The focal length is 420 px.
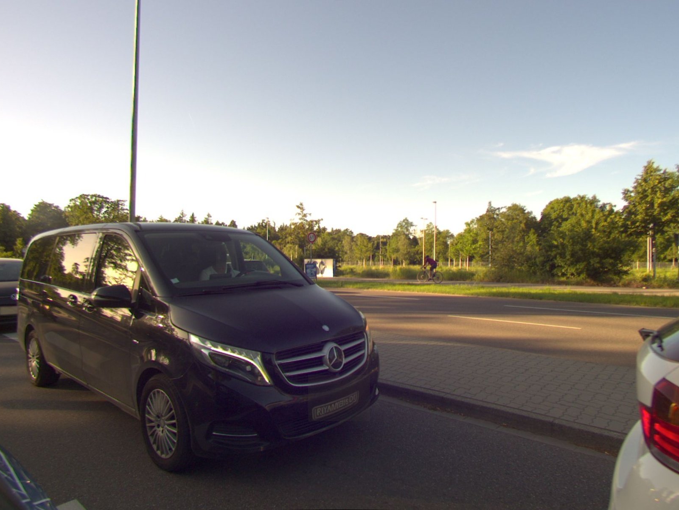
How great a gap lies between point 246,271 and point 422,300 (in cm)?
1133

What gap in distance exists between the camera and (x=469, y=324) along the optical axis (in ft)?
30.2

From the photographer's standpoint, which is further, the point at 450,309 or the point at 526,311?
the point at 450,309

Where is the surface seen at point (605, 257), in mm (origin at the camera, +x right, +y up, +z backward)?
(14354, -115, -22750)

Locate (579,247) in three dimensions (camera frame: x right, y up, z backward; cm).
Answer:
(1254, 36, -2201)

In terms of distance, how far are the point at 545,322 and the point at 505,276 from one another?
16.9 m

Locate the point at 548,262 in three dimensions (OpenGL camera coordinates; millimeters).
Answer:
(12058, -452, -24412)

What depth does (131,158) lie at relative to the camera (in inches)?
473

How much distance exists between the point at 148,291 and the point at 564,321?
898 centimetres

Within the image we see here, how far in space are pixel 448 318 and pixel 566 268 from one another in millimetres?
16354

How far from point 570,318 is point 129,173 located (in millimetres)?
12186

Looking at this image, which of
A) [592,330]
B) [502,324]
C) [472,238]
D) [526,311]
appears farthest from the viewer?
[472,238]

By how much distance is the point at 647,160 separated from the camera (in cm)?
2284

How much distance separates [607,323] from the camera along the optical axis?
30.7 feet

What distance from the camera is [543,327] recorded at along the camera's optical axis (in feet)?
28.3

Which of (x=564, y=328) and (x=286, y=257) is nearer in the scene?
(x=286, y=257)

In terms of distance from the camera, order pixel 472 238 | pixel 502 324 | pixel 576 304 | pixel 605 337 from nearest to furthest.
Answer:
pixel 605 337 < pixel 502 324 < pixel 576 304 < pixel 472 238

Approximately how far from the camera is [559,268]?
2326 cm

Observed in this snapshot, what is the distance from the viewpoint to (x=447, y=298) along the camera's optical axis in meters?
16.1

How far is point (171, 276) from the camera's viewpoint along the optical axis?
3308mm

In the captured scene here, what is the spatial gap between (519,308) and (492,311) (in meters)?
1.00

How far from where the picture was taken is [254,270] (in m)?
4.12

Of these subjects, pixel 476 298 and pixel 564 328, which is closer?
pixel 564 328
